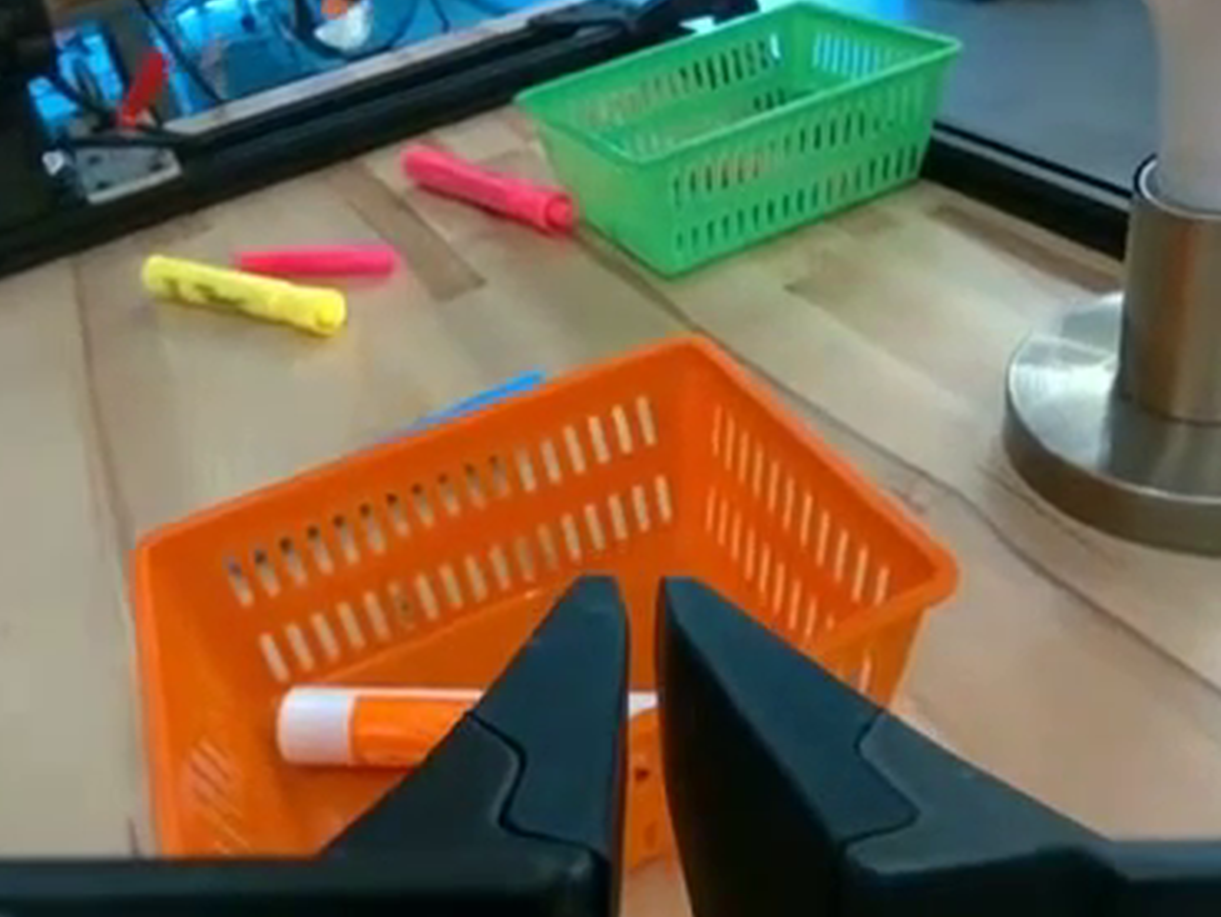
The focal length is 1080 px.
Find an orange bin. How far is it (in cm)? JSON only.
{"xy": [372, 574], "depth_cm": 27.7}
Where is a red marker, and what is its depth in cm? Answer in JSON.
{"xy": [541, 206], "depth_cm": 47.6}
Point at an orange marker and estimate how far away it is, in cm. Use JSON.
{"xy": [349, 726], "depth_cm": 25.1}
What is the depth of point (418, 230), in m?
0.51
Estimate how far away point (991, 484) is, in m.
0.30
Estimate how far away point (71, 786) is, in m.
0.28
